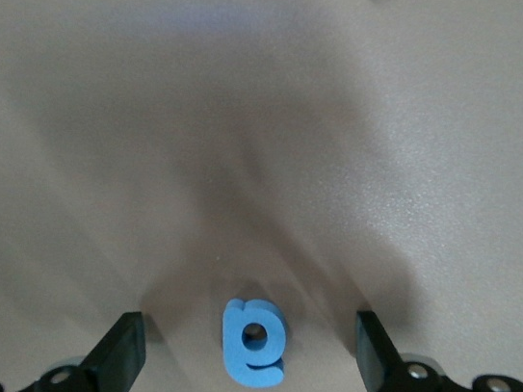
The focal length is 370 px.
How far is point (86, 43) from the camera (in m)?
0.131
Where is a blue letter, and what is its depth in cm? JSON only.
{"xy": [254, 364], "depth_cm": 13.7}
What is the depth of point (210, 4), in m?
0.127
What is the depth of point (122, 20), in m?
0.129
